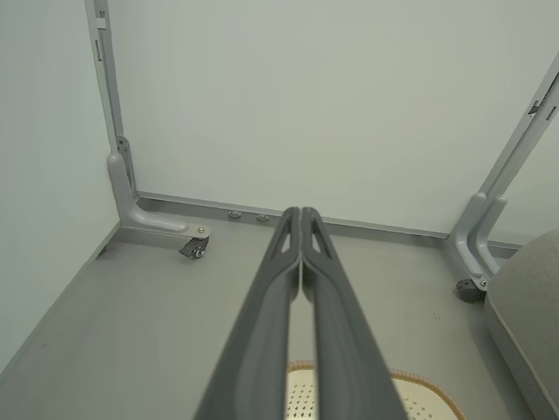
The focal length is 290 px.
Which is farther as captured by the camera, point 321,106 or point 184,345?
point 321,106

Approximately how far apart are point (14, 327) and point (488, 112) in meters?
0.96

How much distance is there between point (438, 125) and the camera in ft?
2.09

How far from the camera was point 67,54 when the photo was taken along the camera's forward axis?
1.366 ft

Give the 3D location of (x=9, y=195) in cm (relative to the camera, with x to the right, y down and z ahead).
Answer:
(-34.7, -1.8, 36.9)

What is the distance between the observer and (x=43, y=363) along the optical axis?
0.49 meters

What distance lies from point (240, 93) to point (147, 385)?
57.7 centimetres

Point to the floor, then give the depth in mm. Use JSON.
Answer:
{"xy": [152, 303], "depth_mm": 606}

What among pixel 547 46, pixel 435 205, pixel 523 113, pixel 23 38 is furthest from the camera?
pixel 435 205

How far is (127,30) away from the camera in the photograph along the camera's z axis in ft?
1.79

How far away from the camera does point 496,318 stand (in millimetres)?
563

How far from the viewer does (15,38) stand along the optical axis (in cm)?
32.9

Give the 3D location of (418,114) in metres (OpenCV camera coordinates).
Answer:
(0.317, -0.216, 0.627)

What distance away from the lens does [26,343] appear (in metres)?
0.43

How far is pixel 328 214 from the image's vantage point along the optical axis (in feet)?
2.61

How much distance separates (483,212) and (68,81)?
0.97m

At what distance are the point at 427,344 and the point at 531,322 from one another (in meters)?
0.20
